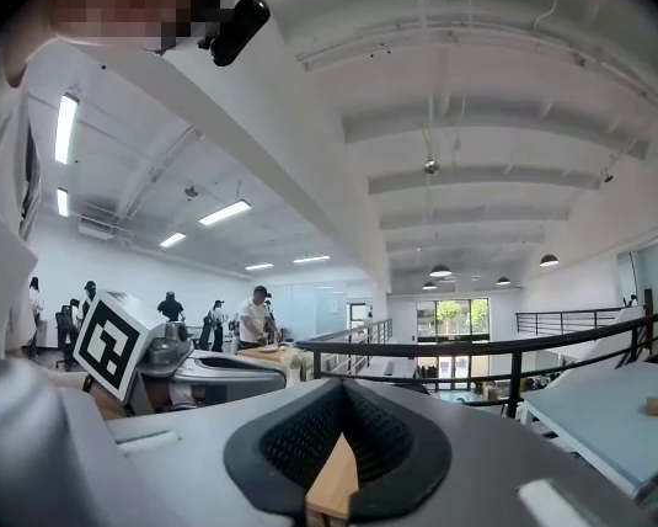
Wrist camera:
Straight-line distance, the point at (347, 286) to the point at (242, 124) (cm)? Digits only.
557

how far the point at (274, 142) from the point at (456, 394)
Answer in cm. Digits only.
964

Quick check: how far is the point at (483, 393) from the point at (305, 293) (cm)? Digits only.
869

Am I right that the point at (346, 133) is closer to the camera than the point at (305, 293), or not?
Yes.

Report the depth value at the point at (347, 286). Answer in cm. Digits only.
614

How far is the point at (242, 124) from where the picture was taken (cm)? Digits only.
89

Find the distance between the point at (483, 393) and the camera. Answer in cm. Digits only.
524

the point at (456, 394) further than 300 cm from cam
Yes.

